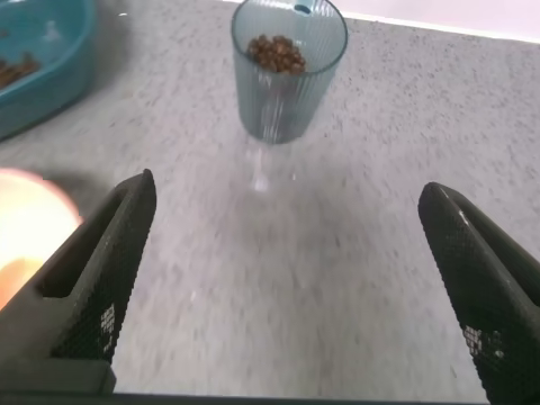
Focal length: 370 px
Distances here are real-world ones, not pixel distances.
For the log: distance between the spot at (523, 241) and the spot at (506, 37)?
=> 24.3 centimetres.
how far away is the spot at (423, 136) from the camera in this shot
=> 37.1 centimetres.
From the camera's point of view, is the spot at (506, 37) or the spot at (523, 241) farther away?
=> The spot at (506, 37).
Give me the depth of the spot at (75, 172).
=> 32.4 centimetres.
If I'm looking through this camera, how far away is the spot at (71, 119)?
=> 34.2 centimetres.
More than 60 centimetres between the camera and the spot at (361, 267)? True or false?
=> False.
Can you tell how far the spot at (434, 304) is from the camera?
=> 31.3 centimetres.
